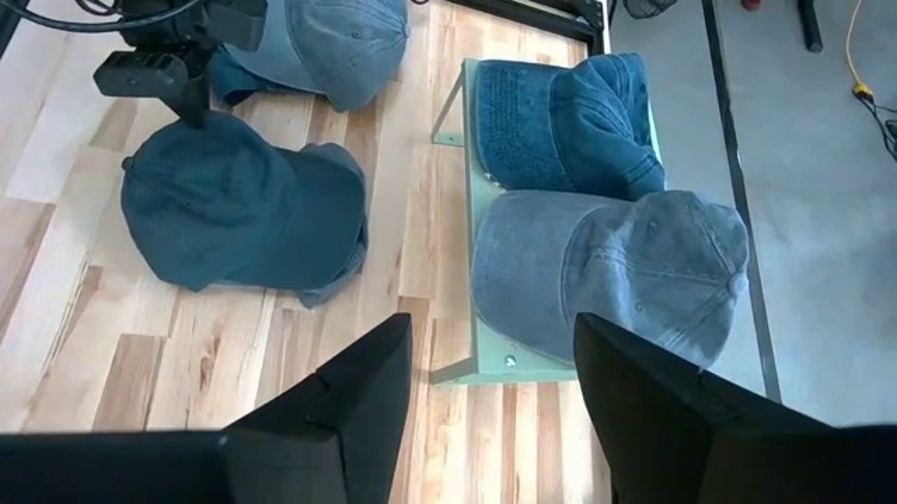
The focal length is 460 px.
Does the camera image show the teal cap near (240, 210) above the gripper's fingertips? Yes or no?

Yes.

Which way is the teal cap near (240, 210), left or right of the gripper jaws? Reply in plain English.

To line up with the teal cap near (240, 210), the gripper must shift left.

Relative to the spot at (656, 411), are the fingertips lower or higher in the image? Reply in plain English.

In the image, the fingertips appear higher than the spot at (656, 411).

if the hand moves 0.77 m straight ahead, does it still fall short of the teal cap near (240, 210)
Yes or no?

no

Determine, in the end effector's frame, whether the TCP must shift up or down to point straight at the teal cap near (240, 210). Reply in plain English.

In the tool frame, the vertical direction toward the teal cap near (240, 210) is down.

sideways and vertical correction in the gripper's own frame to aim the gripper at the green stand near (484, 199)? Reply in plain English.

Aligning the claw with the green stand near (484, 199) in the gripper frame takes 1.4 cm right and 4.8 cm down.

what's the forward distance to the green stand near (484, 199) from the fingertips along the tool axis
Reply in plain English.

Moving straight along its axis, the tool tip reaches the level of the green stand near (484, 199) after 32.4 cm.

